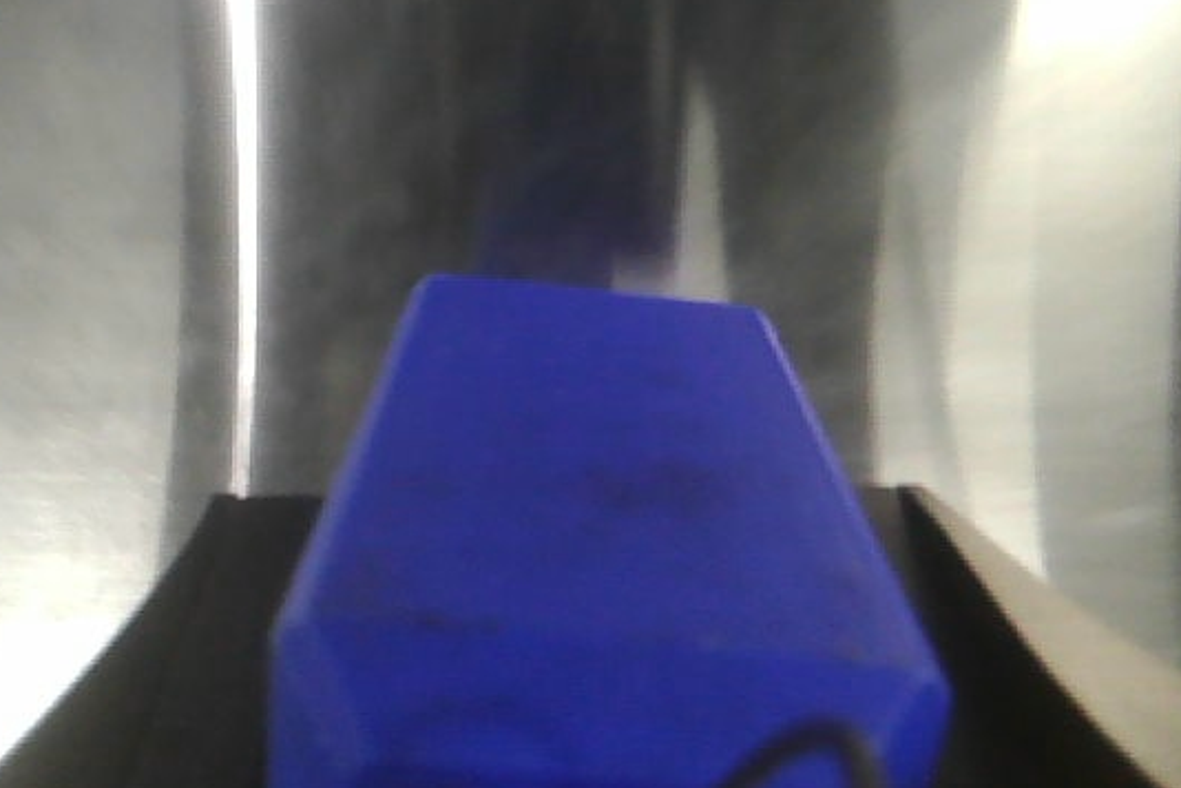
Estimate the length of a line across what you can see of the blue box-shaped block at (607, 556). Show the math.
True size ≈ 3.7 cm
Edge pixels: (306, 556), (883, 556)
Size in the image = 883 - 306 = 577 px
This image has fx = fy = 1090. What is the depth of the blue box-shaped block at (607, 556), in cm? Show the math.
Depth = focal length · true size / size in the image = 1090 · 3.7 / 577 = 7.0 cm
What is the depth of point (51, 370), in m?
0.19
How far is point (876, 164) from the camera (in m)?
0.18
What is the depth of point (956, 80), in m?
0.18
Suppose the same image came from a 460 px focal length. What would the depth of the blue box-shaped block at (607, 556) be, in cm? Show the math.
Depth = focal length · true size / size in the image = 460 · 3.7 / 577 = 2.9 cm
